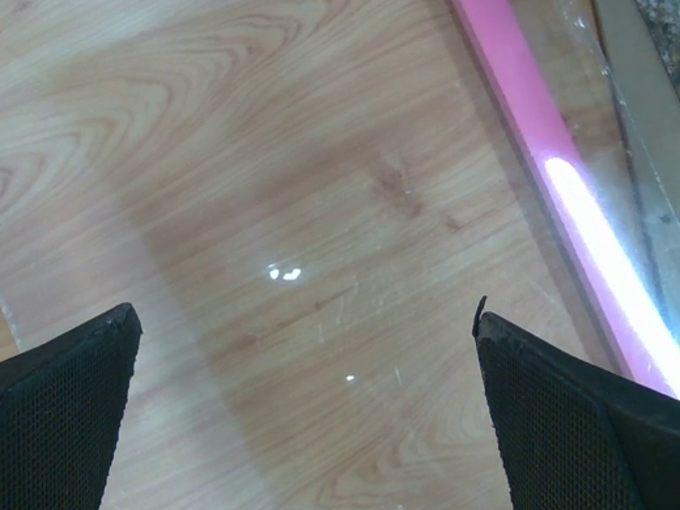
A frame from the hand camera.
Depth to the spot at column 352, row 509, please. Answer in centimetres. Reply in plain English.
About 26.7 cm from the camera.
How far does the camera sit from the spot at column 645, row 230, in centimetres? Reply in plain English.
Somewhere near 28.5 cm.
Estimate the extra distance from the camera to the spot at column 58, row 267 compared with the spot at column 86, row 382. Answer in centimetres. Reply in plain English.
The spot at column 58, row 267 is farther by 14.5 cm.
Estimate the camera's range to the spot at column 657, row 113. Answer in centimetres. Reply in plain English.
It's 28.9 cm away.
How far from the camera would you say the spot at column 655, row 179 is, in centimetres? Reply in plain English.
About 28.6 cm.
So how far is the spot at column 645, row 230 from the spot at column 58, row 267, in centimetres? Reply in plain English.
Approximately 28.4 cm.
